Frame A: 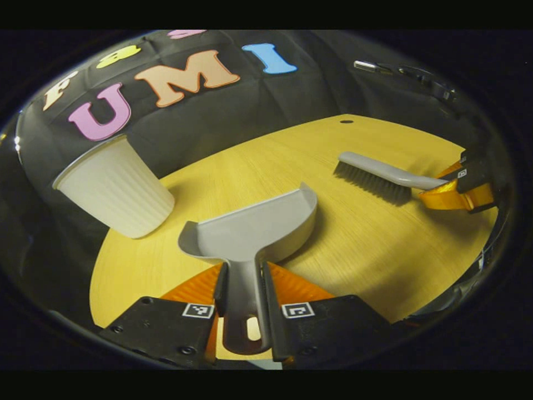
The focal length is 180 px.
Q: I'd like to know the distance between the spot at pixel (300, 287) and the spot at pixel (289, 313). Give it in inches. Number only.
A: 1.3
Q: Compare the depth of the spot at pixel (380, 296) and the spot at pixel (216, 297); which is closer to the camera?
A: spot at pixel (216, 297)
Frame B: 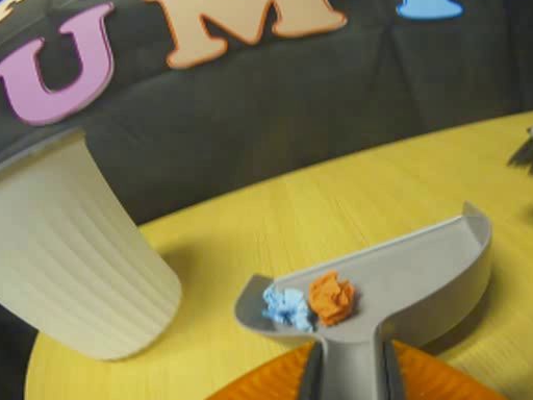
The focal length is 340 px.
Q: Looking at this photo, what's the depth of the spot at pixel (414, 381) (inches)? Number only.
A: 3.3
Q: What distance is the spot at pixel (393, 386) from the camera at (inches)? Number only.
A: 3.2
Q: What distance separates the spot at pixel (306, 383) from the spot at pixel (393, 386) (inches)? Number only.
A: 1.2
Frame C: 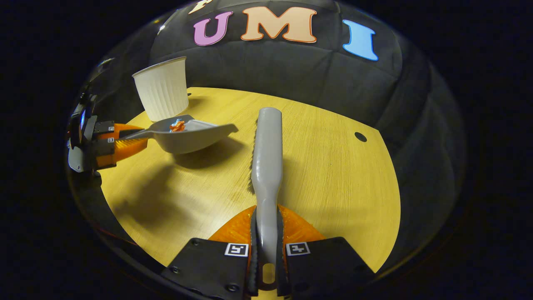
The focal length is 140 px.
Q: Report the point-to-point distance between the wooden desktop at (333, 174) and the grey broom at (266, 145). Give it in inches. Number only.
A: 7.4
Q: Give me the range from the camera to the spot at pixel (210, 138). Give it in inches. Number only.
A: 8.2
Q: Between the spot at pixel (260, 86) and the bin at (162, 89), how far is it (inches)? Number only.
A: 16.0
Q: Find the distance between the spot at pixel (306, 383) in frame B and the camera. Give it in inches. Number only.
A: 3.7
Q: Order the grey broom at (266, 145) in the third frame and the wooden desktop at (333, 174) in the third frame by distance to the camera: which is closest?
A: grey broom
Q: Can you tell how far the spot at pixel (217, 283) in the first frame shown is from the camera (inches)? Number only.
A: 3.9
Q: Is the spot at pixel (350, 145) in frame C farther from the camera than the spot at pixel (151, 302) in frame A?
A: yes
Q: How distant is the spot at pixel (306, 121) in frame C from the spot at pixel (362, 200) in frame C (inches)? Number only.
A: 11.5
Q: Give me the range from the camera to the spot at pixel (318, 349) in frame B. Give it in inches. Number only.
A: 4.8
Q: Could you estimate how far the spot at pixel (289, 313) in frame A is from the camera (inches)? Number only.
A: 2.5
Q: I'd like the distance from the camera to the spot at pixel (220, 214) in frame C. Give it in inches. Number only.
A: 7.6
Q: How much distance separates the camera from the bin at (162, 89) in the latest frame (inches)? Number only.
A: 10.8
